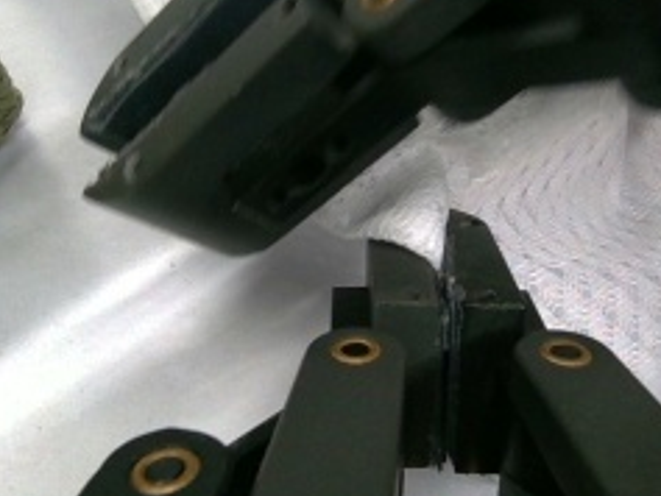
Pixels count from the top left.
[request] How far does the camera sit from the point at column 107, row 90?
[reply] About 0.09 meters.
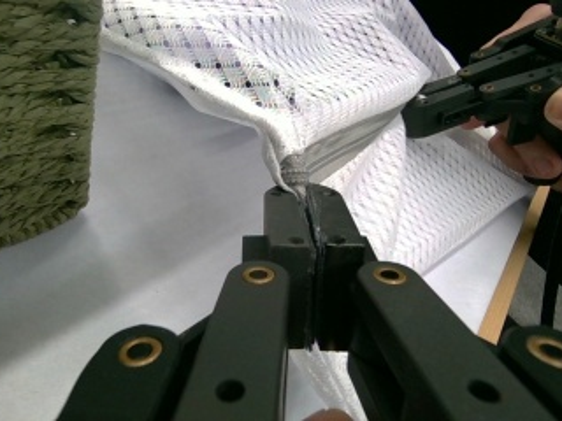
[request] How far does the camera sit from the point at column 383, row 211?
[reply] About 0.19 meters.
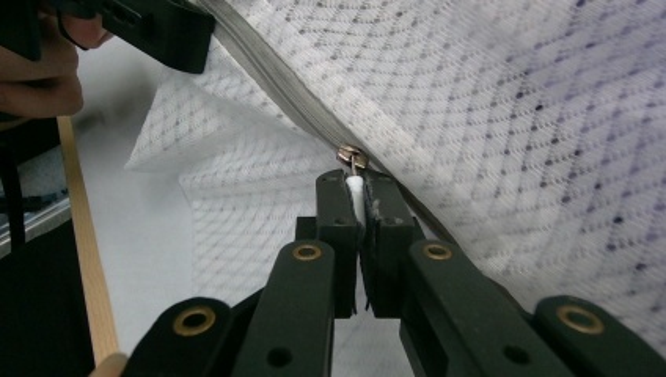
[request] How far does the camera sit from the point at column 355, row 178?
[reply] About 0.10 meters.
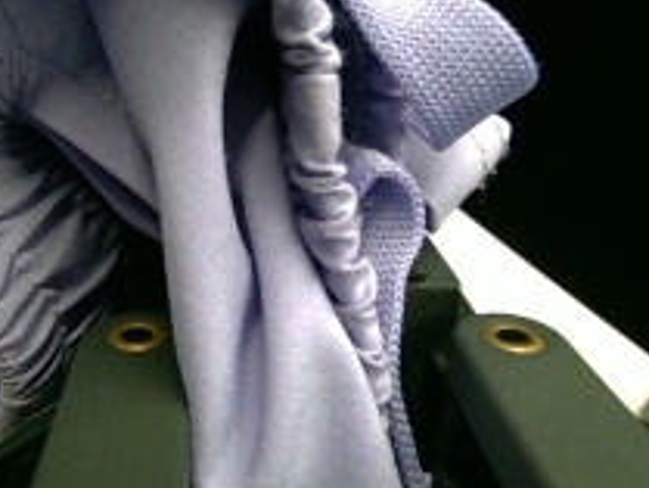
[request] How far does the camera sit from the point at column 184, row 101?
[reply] About 0.07 meters.
